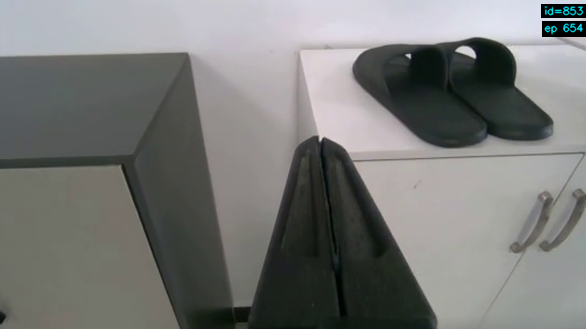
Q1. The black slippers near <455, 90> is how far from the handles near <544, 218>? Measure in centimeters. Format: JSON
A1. {"value_cm": 16.7}

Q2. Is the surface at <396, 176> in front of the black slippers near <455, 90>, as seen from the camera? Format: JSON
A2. {"value": true}

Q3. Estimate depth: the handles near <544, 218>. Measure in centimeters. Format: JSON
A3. {"value_cm": 37.6}

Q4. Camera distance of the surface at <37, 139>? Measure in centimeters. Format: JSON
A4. {"value_cm": 31.6}

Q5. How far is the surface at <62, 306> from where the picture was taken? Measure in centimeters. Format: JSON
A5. {"value_cm": 43.0}

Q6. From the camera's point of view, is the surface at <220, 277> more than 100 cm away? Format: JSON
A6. {"value": false}

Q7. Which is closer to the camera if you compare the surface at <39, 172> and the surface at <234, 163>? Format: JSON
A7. {"value": "surface at <39, 172>"}

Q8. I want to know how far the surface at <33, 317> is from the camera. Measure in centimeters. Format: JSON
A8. {"value_cm": 44.4}

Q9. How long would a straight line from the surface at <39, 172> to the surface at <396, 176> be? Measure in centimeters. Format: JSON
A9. {"value_cm": 31.8}

